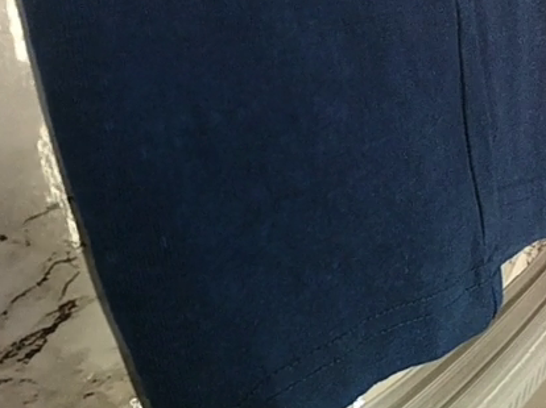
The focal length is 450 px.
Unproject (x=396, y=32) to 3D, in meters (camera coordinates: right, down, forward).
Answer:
(0.033, -0.045, 0.109)

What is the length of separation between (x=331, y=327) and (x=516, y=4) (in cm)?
14.2

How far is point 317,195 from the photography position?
10.3 cm

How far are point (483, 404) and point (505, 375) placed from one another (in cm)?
2.3

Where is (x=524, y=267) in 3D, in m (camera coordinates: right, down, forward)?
(0.123, 0.028, 0.192)

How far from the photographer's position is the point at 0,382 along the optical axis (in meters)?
0.070

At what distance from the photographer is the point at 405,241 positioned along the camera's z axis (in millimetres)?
122

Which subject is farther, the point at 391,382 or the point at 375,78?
the point at 391,382

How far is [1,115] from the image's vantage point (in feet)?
0.210

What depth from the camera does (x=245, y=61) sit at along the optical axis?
0.285 feet

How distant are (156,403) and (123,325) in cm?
2.1

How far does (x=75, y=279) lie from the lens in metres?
0.076

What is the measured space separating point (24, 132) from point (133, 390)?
0.191ft

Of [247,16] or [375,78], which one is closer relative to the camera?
[247,16]

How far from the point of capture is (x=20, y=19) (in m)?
0.063

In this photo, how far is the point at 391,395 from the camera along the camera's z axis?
5.69 inches

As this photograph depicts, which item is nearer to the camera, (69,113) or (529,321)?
(69,113)

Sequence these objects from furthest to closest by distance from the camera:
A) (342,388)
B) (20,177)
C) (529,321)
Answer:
(529,321)
(342,388)
(20,177)

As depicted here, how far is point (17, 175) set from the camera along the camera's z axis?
0.221 ft

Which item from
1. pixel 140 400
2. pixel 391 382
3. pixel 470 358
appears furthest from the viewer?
pixel 470 358

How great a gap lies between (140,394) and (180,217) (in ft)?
0.131

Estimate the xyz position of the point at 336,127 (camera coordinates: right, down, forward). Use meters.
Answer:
(0.015, -0.018, 0.103)

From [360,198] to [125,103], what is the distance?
0.202 feet
